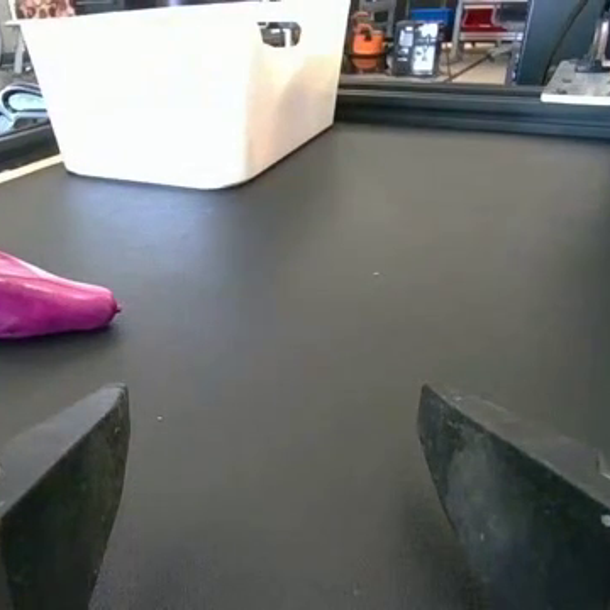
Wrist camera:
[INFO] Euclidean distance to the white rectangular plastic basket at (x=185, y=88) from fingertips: 246 mm
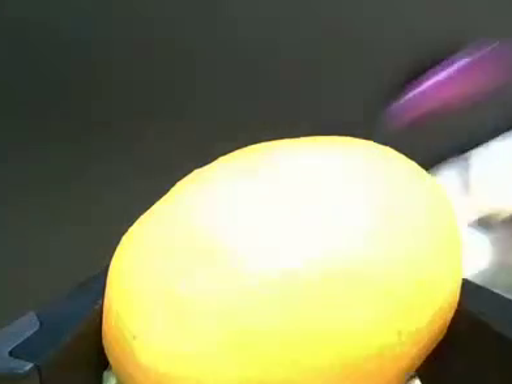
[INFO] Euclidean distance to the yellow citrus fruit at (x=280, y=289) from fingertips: 46 mm
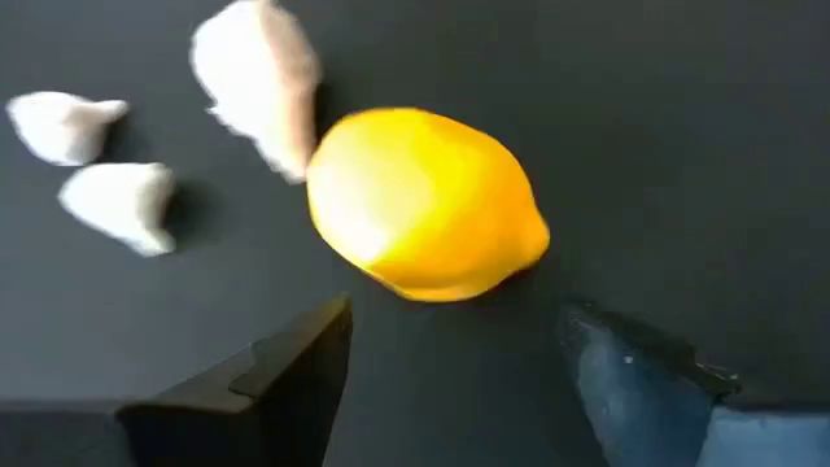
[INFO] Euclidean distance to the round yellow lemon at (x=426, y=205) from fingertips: 31 mm
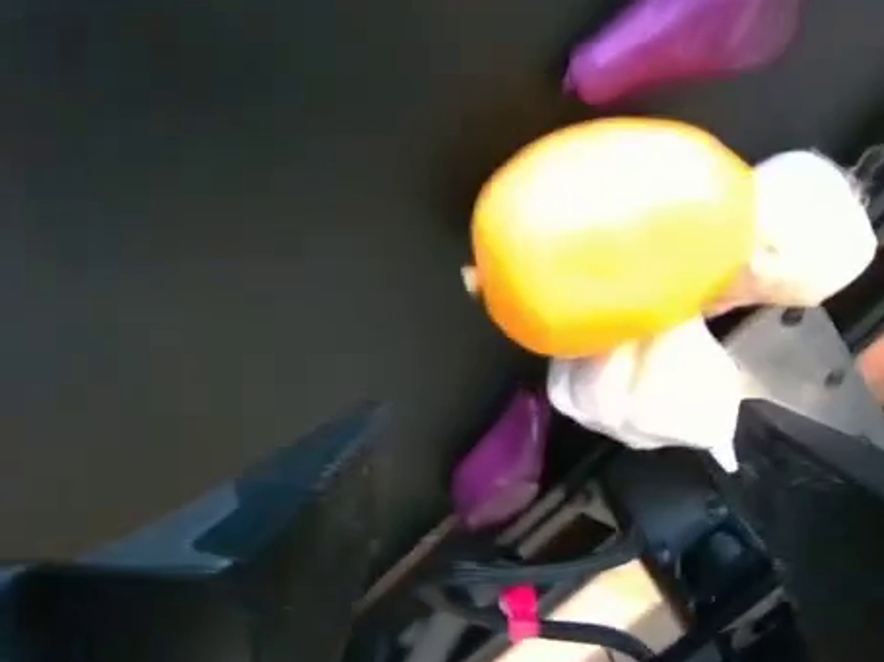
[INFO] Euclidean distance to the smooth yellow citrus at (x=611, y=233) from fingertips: 56 mm
